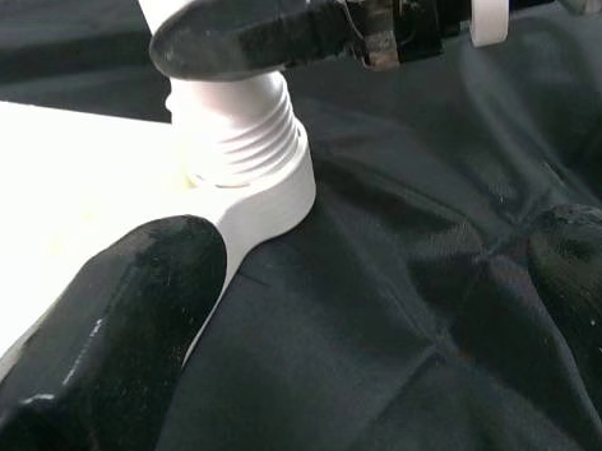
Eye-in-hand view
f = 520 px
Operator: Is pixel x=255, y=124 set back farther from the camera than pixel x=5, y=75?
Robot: nope
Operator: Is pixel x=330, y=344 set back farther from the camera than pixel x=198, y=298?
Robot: yep
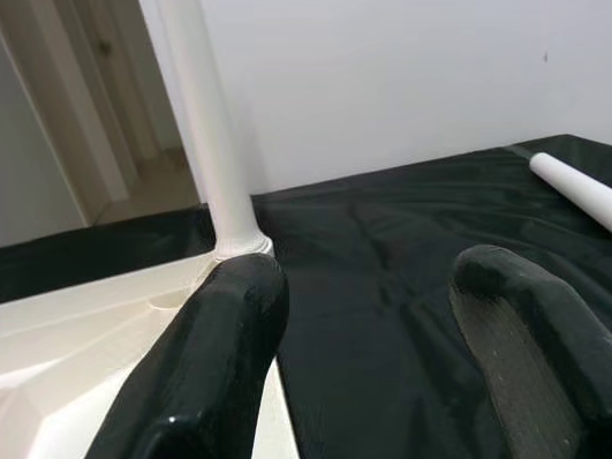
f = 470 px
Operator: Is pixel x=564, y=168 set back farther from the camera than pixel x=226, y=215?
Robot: yep
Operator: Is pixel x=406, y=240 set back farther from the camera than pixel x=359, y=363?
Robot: yep
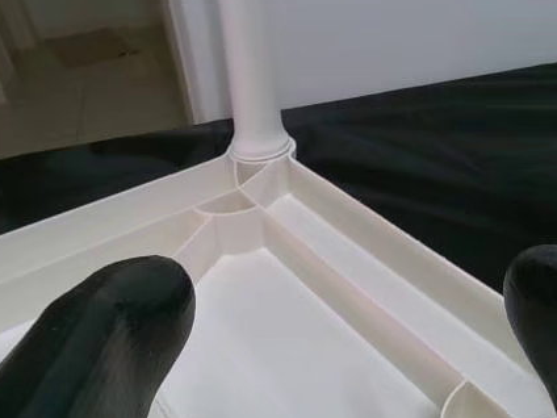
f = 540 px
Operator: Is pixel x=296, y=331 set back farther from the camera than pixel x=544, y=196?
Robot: nope
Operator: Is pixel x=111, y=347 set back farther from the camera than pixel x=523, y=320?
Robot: nope
